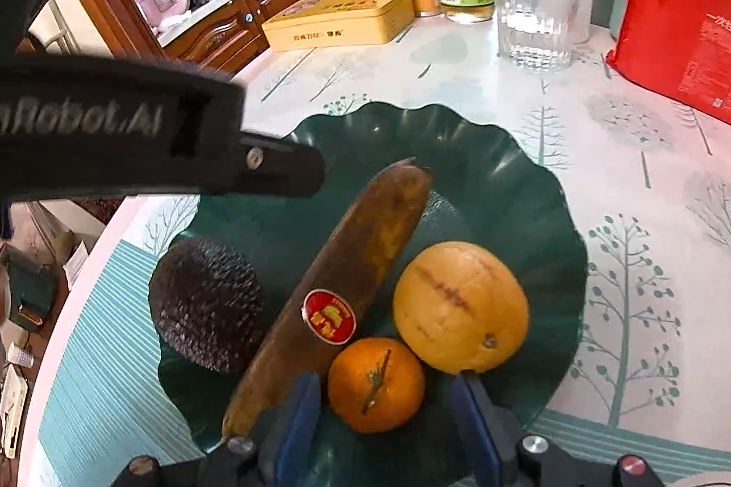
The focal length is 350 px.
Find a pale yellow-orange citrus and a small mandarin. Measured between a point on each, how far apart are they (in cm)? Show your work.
Pale yellow-orange citrus: at (458, 304), depth ~ 11.7 cm
Small mandarin: at (377, 384), depth ~ 12.6 cm
Offset across the image ~ 4.1 cm
Depth offset = 12.6 - 11.7 = 0.9 cm
Total distance = sqrt(offset across the image**2 + depth offset**2) = sqrt(4.1**2 + 0.9**2) = 4.2 cm
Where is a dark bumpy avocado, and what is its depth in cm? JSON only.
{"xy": [208, 311], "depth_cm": 13.9}
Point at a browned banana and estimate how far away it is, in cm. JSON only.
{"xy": [339, 294], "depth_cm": 14.3}
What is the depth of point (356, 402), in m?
0.127
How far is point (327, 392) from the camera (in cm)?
15.0
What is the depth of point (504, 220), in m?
0.179
